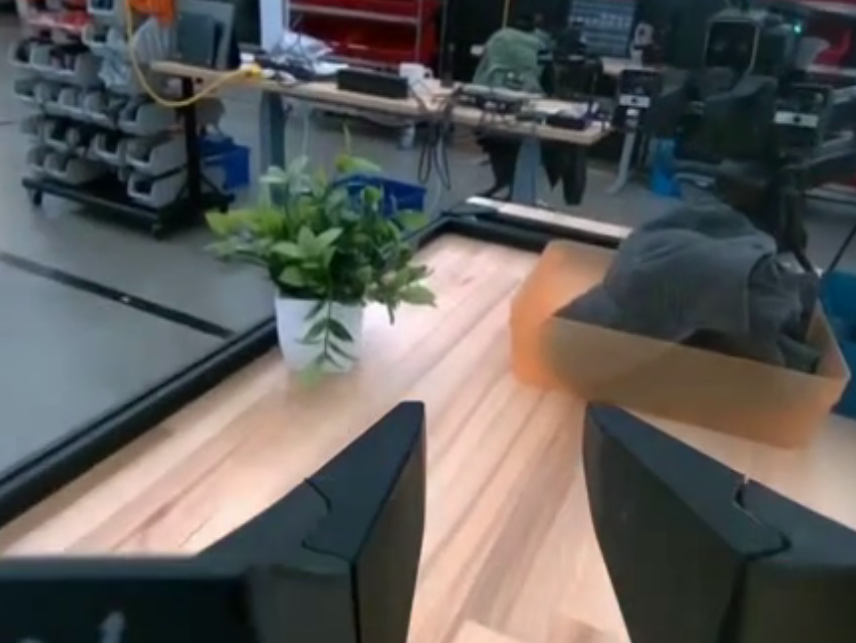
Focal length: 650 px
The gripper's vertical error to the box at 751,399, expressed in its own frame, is 16.1 cm down.
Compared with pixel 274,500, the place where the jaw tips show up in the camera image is higher.
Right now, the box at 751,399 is 42.9 cm from the gripper tips.
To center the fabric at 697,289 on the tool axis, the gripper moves 17.0 cm to the right and 8.3 cm down.
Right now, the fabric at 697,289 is 40.3 cm from the gripper tips.
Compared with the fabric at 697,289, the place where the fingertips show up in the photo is lower.
